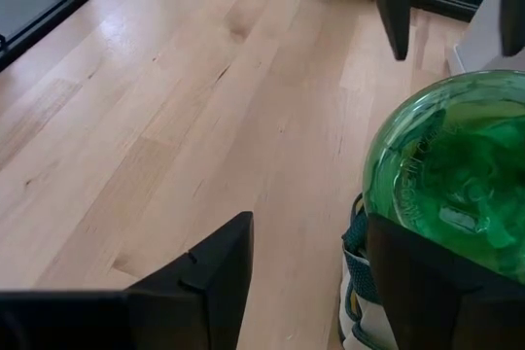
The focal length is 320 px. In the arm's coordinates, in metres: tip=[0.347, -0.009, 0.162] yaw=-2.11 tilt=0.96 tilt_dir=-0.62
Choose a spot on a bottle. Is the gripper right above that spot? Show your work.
Bottle: pixel (480, 176)
Going straight down, the gripper lands at: (271, 317)
Error right in the picture: about 0.071 m
Error up in the picture: about 0.026 m
Picture right, in the arm's axes = (cos(yaw), sin(yaw)) = (cos(-2.11), sin(-2.11)) = (-0.513, -0.858)
Picture up, in the arm's axes = (-sin(yaw), cos(yaw)) = (0.858, -0.513)
Move = error right * picture right + error up * picture up = 0.071 * (-0.513, -0.858) + 0.026 * (0.858, -0.513) = (-0.014, -0.074) m
New position = tip + move = (0.347, -0.009) + (-0.014, -0.074) = (0.333, -0.083) m
Distance to move = sqrt((-0.014)^2 + (-0.074)^2) = 0.075 m
Lined up (within 0.02 m)? 0.075 >= 0.02, so no
